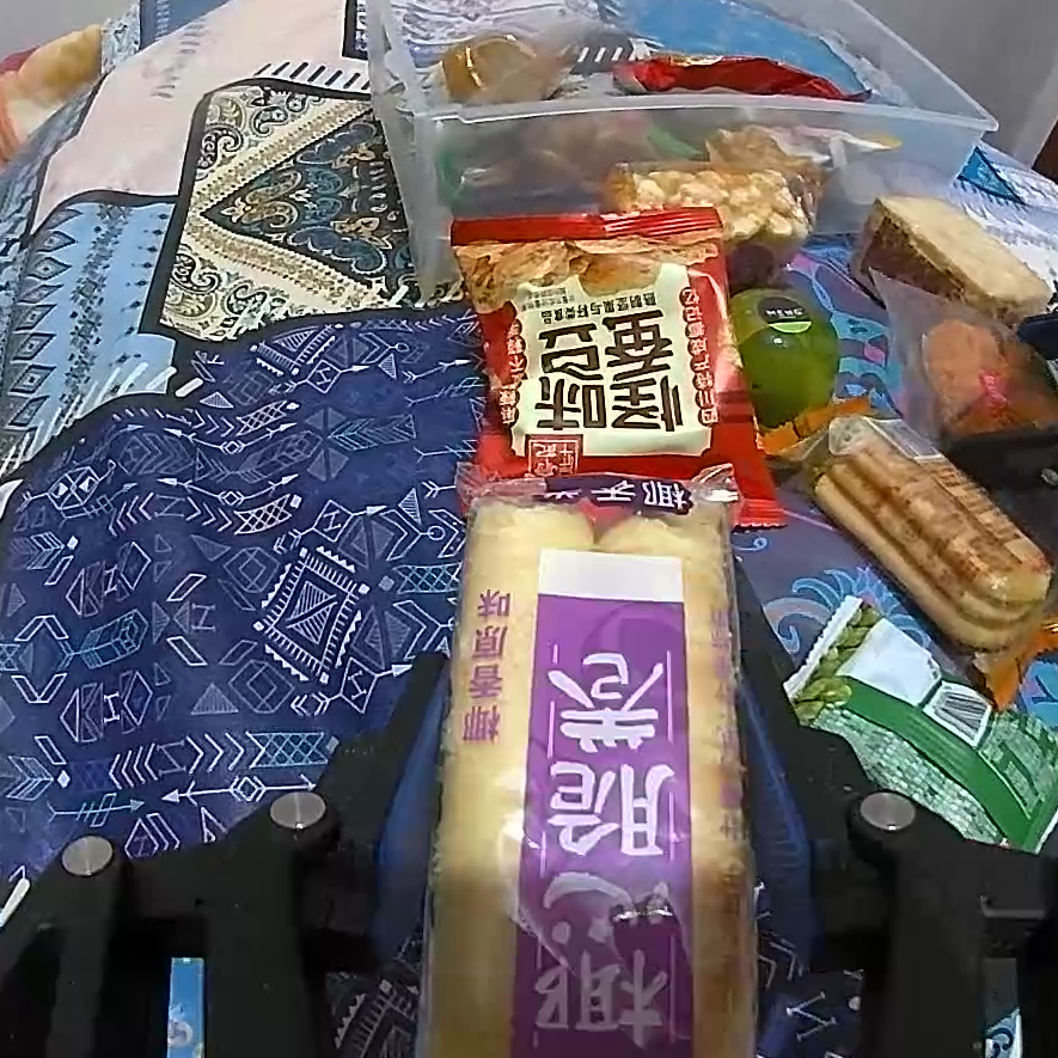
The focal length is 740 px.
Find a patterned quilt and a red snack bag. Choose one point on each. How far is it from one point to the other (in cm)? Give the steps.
Patterned quilt: pixel (120, 529), depth ~ 17.3 cm
Red snack bag: pixel (611, 361), depth ~ 19.6 cm
Difference across the image ~ 14.3 cm
Depth difference = 19.6 - 17.3 = 2.3 cm
Total distance = sqrt(difference across the image**2 + depth difference**2) = sqrt(14.3**2 + 2.3**2) = 14.5 cm
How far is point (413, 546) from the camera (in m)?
0.179
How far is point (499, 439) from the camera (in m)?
0.194
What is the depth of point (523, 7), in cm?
39.2
